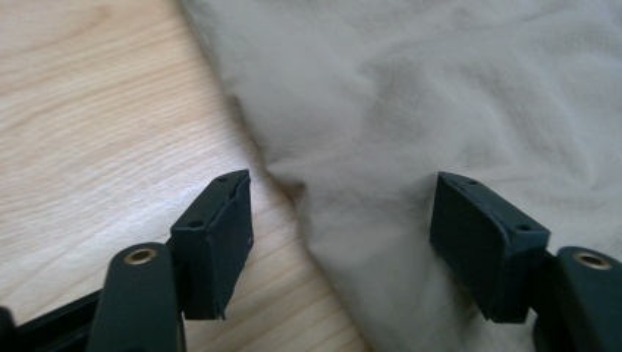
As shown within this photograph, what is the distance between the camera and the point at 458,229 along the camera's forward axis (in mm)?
84

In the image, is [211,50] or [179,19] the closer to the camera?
[211,50]

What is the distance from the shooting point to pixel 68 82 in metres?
0.123

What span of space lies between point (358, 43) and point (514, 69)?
7.2 centimetres

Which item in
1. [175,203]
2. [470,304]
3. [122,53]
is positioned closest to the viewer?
[470,304]

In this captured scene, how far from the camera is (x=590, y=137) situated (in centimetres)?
14.1

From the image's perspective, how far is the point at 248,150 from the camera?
0.383ft

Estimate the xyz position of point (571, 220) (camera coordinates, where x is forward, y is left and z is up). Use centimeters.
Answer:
(11.3, -9.3, -1.6)

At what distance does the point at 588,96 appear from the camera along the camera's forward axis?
155 mm

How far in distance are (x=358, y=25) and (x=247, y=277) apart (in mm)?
116

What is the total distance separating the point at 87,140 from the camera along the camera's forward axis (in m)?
0.115

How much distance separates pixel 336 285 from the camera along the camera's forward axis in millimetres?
94

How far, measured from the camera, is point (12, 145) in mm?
111

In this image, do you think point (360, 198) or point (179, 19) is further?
point (179, 19)

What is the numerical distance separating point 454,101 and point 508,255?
0.075 metres

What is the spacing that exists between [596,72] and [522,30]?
1.71 inches

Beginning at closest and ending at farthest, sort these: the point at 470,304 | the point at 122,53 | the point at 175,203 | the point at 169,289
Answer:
the point at 169,289 → the point at 470,304 → the point at 175,203 → the point at 122,53

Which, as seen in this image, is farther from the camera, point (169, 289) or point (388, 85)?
point (388, 85)

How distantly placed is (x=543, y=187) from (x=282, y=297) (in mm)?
104

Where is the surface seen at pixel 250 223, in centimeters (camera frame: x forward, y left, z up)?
(10.7, 2.1, -1.6)

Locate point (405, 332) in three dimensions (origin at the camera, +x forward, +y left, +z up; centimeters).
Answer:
(8.6, -2.6, -4.2)

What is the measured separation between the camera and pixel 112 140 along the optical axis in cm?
11.7

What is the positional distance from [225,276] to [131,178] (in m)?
0.063
